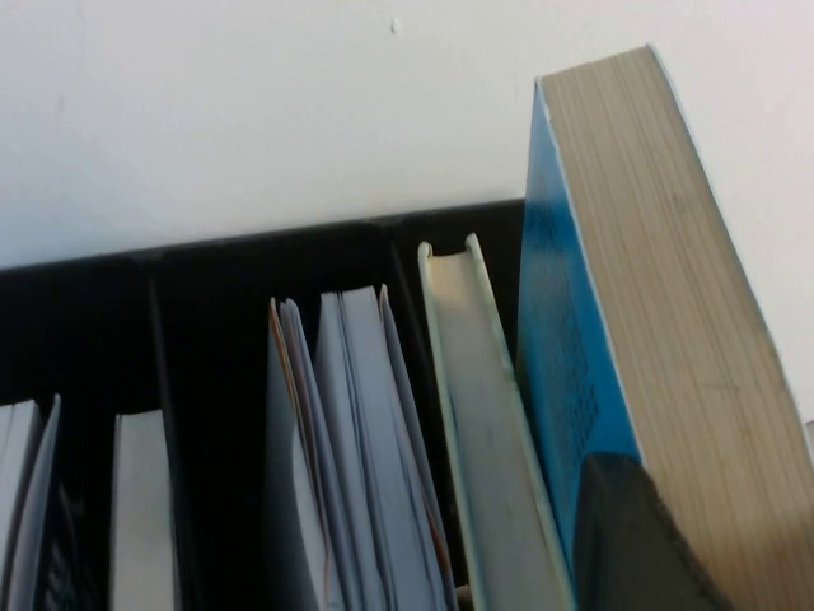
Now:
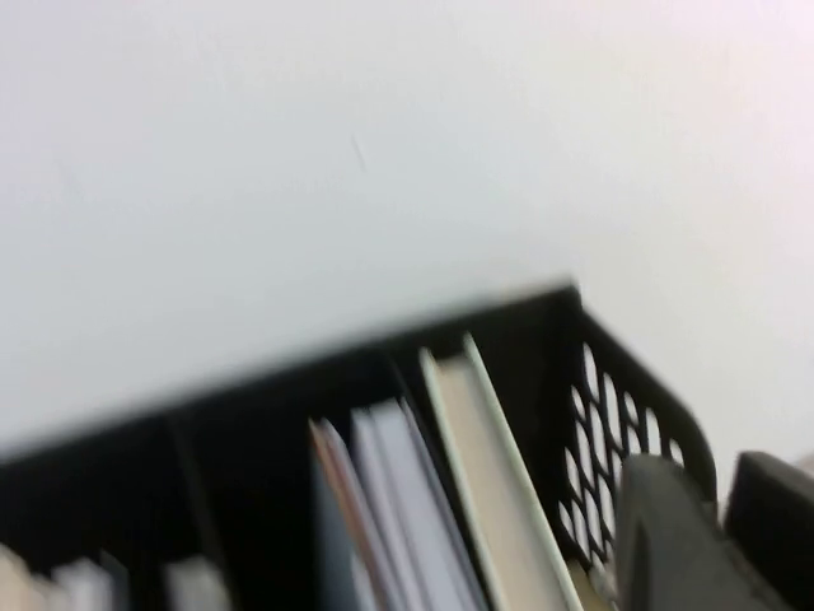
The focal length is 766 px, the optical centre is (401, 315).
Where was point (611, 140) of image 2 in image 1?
[669, 34]
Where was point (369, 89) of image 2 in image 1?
out of view
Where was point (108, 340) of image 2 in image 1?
[91, 174]
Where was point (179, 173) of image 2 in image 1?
out of view
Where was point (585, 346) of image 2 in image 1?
hidden
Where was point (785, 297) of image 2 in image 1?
out of view
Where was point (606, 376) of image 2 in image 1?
hidden
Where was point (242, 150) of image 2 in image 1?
out of view
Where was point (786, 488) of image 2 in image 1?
on the gripper
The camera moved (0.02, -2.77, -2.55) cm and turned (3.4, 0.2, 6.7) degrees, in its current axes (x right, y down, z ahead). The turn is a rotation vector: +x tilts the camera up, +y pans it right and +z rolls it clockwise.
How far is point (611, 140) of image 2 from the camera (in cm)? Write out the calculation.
Same point in image 1: (669, 34)
Lens distortion: small
With the camera's turn undone = (669, 34) rotated by (-3.4, -0.2, -6.7) degrees = (629, 56)
Disparity in y = 56 - 140 = -84 px
Pixels from centre = 56 - 315 = -259 px
Depth = (focal length * move down - pixels from centre * move ahead) / disparity = (766 * (-2.77) - (-259) * (-2.55)) / (-84) = (-2121.82 - 660.45) / (-84) = -2782.27 / (-84) = 33.1 cm
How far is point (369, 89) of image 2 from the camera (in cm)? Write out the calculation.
Same point in image 1: out of view, so can't triangulate
Depth: about 27.1 cm
